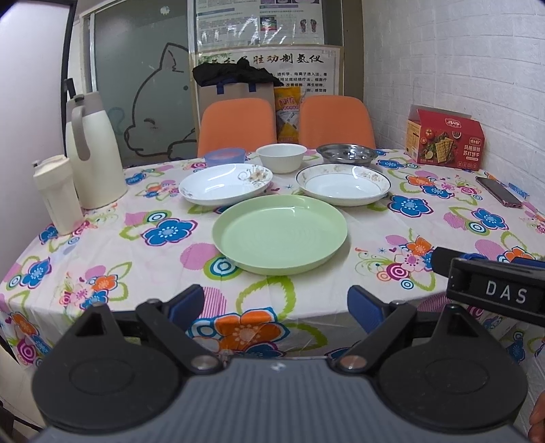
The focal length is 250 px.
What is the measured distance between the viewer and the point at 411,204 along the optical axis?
0.413 m

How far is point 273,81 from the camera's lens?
4.068 feet

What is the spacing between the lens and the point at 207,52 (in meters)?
1.246

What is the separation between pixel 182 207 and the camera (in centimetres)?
43.5

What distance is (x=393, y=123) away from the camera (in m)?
1.135

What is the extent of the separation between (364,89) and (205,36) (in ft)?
3.495

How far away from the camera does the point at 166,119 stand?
1.477m

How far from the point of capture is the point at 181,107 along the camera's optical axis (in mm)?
1448

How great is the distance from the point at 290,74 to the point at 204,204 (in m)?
1.336

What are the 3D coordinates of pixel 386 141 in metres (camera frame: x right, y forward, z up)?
(0.572, 1.241, 0.464)

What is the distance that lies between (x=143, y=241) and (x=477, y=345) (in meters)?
0.396

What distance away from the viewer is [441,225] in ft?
1.156

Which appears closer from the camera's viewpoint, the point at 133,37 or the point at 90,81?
the point at 133,37

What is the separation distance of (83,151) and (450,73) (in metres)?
1.083

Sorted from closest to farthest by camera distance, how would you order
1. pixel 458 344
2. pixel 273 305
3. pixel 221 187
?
pixel 458 344 → pixel 273 305 → pixel 221 187

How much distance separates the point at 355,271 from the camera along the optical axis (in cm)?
28.1

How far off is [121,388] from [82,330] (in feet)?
0.128

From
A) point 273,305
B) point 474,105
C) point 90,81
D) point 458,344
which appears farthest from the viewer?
point 90,81

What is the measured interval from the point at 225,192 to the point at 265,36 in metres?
1.315

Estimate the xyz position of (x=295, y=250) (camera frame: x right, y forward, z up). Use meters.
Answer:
(0.017, 0.317, -0.030)

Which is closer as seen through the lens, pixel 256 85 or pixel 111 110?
pixel 256 85

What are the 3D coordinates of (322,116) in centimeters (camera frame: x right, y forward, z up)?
(18.9, 108.7, 50.9)
